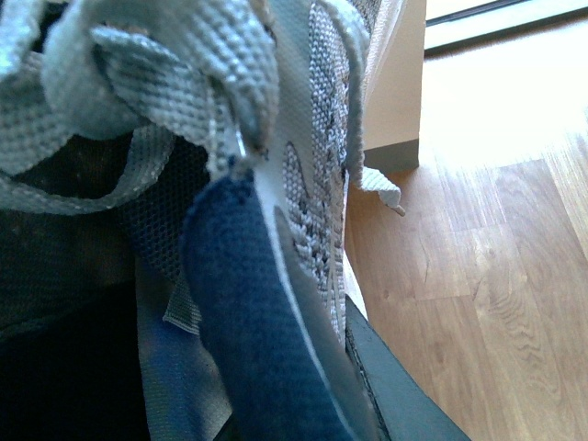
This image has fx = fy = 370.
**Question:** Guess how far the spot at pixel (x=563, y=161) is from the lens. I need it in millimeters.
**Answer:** 673 millimeters

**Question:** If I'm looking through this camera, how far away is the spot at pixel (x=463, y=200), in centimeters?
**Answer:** 70.0 centimeters

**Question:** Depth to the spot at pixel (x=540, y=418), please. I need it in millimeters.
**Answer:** 555 millimeters

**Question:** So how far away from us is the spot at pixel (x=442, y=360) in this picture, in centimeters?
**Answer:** 61.3 centimeters

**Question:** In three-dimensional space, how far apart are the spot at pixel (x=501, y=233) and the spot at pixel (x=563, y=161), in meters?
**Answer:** 0.183 meters

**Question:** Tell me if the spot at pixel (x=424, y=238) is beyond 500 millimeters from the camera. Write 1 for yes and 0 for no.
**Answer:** 1

